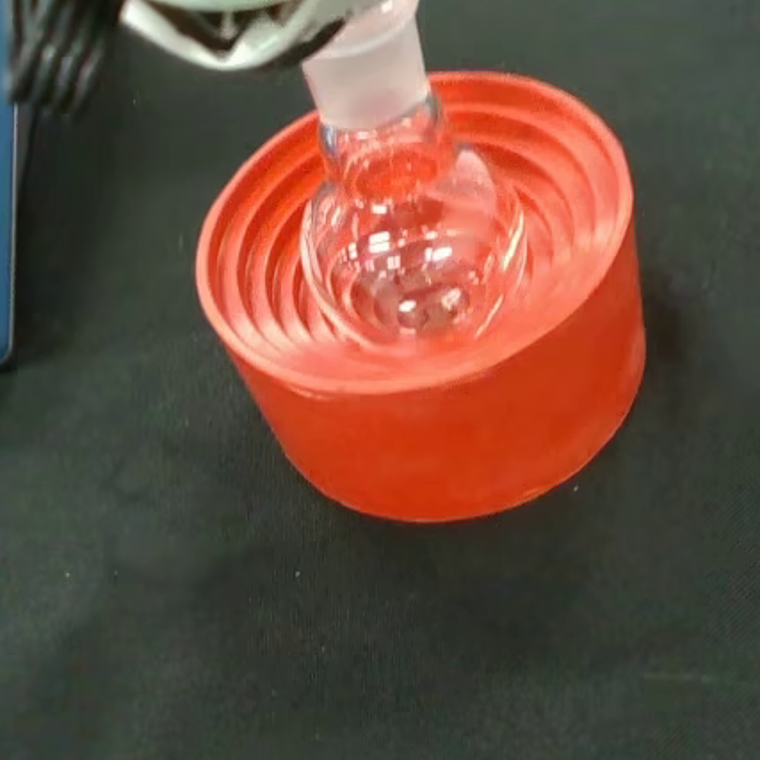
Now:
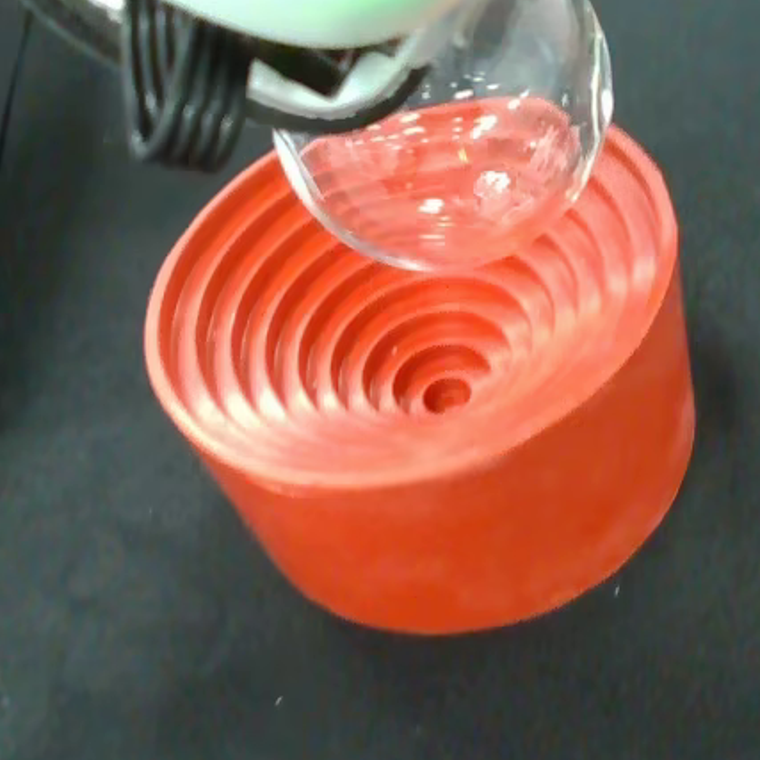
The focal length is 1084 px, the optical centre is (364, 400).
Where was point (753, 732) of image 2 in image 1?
[678, 594]
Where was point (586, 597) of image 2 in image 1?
[550, 492]
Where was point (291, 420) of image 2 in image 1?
[314, 343]
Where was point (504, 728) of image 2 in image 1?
[481, 592]
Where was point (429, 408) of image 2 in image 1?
[427, 336]
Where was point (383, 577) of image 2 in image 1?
[387, 469]
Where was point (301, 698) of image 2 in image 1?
[316, 571]
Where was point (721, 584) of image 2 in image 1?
[659, 483]
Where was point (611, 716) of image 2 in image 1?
[567, 582]
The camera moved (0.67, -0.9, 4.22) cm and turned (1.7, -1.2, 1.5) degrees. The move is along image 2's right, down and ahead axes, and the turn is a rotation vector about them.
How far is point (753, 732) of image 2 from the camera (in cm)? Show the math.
Match in image 1: (678, 594)
Lens distortion: small
Corrected for the turn = (678, 594) rotated by (-1.7, 1.2, -1.5) degrees = (710, 620)
Parallax in y = 620 - 732 = -112 px
Pixels from centre = 620 - 400 = 220 px
Depth = (focal length * move down - pixels from centre * move ahead) / parallax = (1084 * (-0.9) - 220 * 4.22) / (-112) = (-975.6 - 928.4) / (-112) = -1904 / (-112) = 17.0 cm
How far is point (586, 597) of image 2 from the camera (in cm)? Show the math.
Match in image 1: (550, 492)
Lens distortion: small
Corrected for the turn = (550, 492) rotated by (-1.7, 1.2, -1.5) degrees = (577, 520)
Parallax in y = 520 - 597 = -77 px
Pixels from centre = 520 - 400 = 120 px
Depth = (focal length * move down - pixels from centre * move ahead) / parallax = (1084 * (-0.9) - 120 * 4.22) / (-77) = (-975.6 - 506.4) / (-77) = -1482 / (-77) = 19.2 cm
